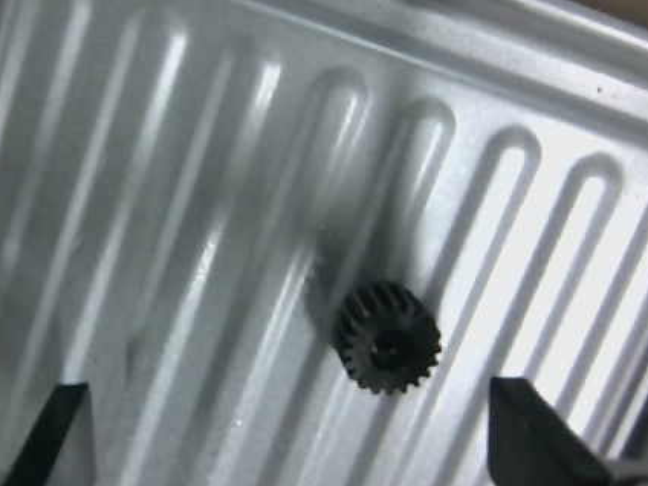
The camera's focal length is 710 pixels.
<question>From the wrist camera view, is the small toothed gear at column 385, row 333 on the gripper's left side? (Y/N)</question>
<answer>N</answer>
